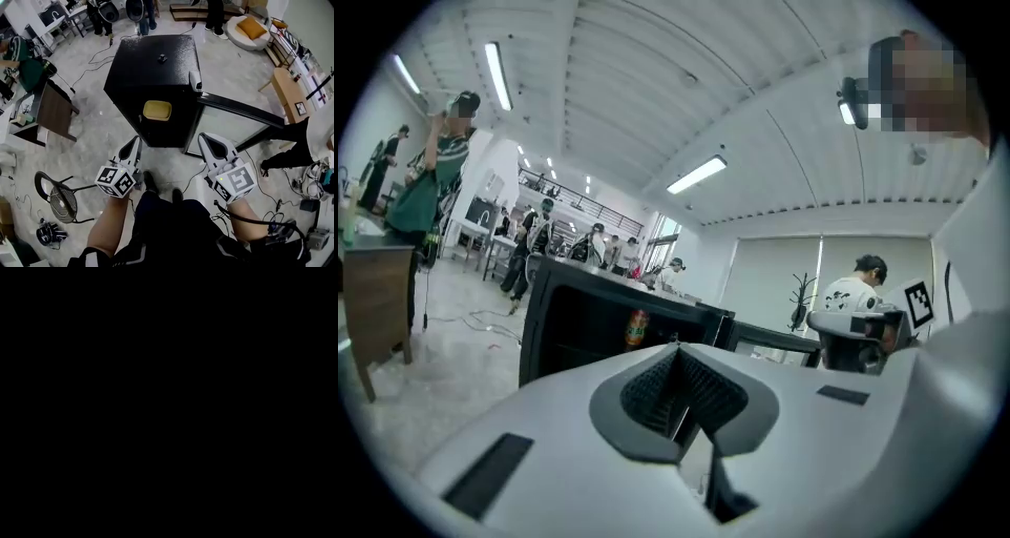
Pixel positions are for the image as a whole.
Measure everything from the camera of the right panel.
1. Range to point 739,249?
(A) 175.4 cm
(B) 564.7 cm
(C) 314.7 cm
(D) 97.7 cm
(C)
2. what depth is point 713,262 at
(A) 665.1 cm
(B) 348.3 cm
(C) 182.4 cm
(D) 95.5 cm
(B)
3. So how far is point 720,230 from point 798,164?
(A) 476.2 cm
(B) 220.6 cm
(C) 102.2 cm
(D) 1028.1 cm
(B)
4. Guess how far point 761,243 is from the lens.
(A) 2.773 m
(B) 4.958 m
(A)
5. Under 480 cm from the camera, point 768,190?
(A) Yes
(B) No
(A)
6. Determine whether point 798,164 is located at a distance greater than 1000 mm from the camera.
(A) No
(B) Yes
(B)
